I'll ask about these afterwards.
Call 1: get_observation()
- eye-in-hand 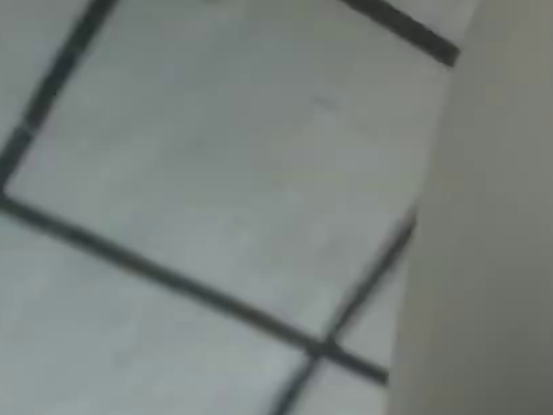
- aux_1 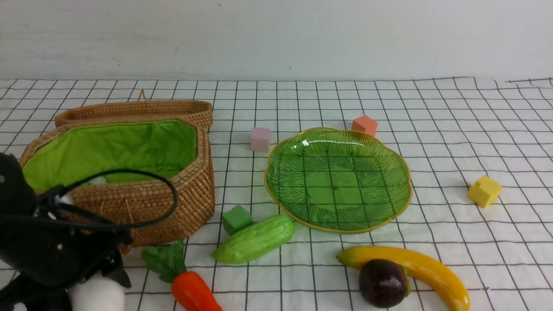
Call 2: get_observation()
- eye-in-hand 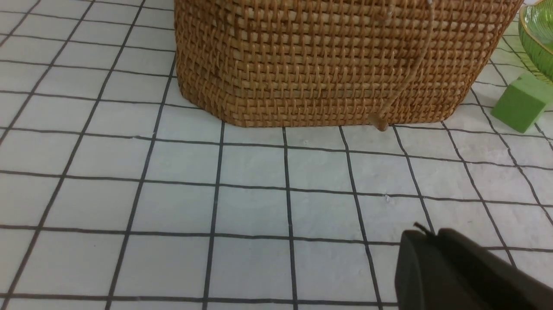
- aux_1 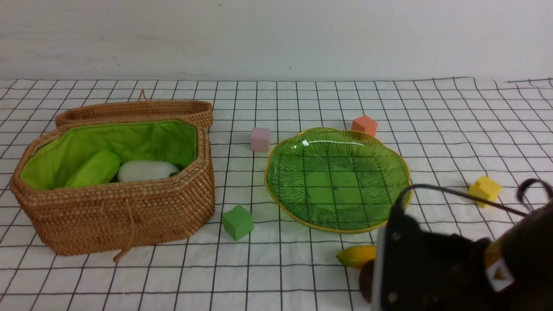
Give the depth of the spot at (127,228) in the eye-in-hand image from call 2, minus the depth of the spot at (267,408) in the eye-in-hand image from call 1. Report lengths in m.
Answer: 0.074
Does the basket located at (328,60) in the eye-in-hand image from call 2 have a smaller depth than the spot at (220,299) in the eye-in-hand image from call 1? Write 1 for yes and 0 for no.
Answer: 0
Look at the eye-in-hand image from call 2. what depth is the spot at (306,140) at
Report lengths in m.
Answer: 0.310
